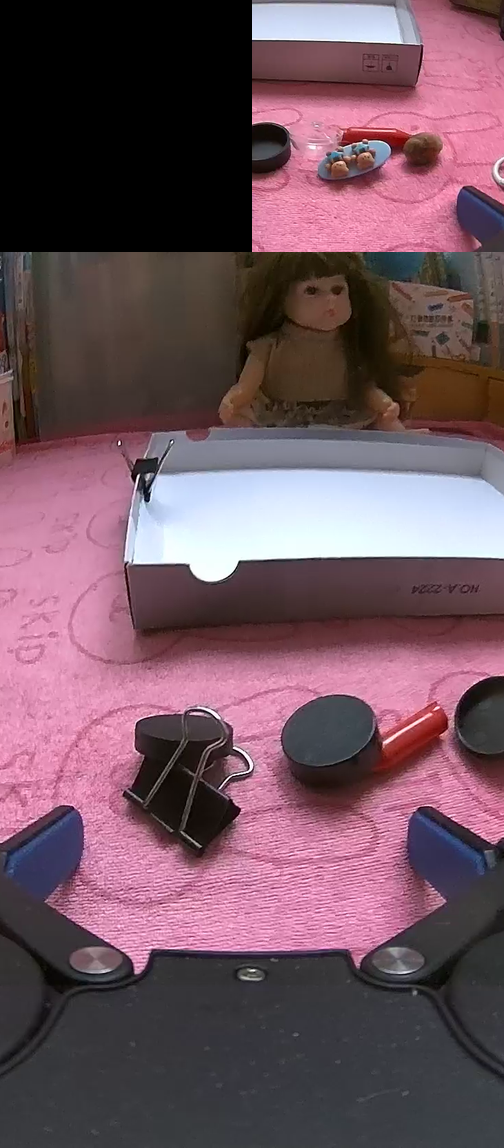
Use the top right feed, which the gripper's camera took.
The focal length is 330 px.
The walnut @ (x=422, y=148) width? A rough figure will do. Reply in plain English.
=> 2 cm or so.
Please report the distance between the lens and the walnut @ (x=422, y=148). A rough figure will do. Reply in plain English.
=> It's about 18 cm away.
